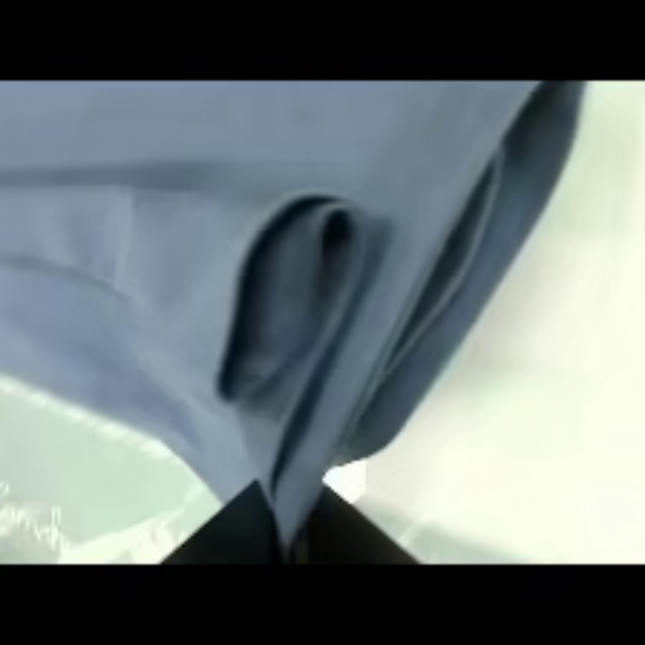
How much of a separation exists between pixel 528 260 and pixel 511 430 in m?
0.065

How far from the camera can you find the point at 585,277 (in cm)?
19.6

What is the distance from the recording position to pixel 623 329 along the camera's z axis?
19.7 centimetres

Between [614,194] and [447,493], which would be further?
[447,493]

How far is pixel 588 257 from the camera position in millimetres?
193

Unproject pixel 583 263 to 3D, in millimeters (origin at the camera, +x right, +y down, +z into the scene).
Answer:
(89, -28, 194)

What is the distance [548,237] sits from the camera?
0.195 metres

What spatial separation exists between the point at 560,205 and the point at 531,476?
0.098 metres

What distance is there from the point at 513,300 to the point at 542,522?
8.6 centimetres

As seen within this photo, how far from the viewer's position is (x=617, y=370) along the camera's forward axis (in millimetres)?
203

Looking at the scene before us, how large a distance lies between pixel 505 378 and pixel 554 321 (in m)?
0.027

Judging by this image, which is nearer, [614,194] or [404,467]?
[614,194]

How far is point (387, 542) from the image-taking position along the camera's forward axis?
5.59 inches

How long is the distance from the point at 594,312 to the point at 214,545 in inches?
5.35

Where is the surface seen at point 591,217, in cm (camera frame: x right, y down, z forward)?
(8.9, -4.0, 18.9)

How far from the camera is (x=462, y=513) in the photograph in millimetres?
259

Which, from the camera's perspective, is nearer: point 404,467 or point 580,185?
point 580,185

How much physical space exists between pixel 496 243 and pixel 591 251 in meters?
0.026

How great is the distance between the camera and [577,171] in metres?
0.185

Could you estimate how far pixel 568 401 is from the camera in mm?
217

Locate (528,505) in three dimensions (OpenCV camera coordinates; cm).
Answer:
(9.0, 5.4, 24.1)
